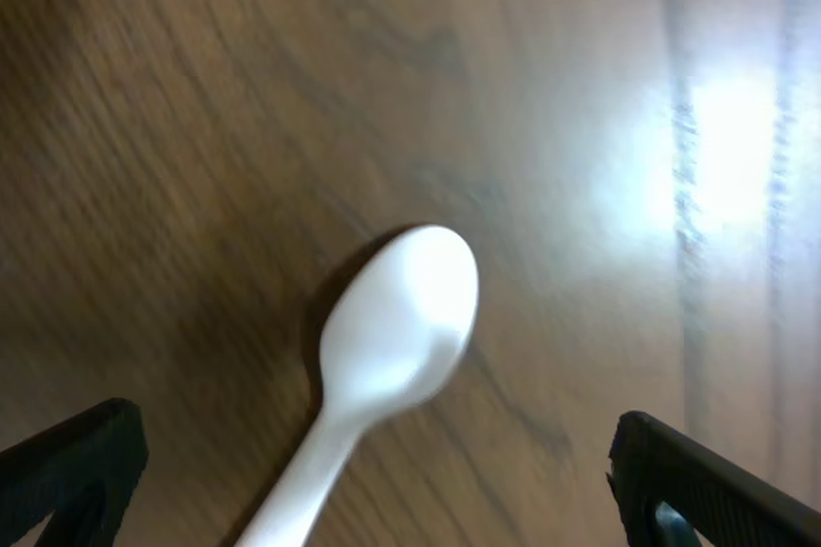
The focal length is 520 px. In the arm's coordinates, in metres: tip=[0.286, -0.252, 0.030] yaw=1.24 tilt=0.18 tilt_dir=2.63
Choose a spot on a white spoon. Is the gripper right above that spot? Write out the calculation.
White spoon: pixel (401, 318)
Spot straight below the gripper: (369, 358)
Gap right in the picture ≈ 0.008 m
Gap up in the picture ≈ 0.010 m
Picture right, in the arm's axes = (cos(yaw), sin(yaw)) = (cos(1.24), sin(1.24)) = (0.325, 0.946)
Picture up, in the arm's axes = (-sin(yaw), cos(yaw)) = (-0.946, 0.325)
Move = gap right × picture right + gap up × picture up = 0.008 × (0.325, 0.946) + 0.010 × (-0.946, 0.325) = (-0.007, 0.011) m
Goal = tip + move = (0.286, -0.252) + (-0.007, 0.011) = (0.279, -0.241) m
Distance to move = √((-0.007)² + 0.011²) = 0.013 m
Lined up (within 0.02 m)? 0.013 < 0.02, so yes
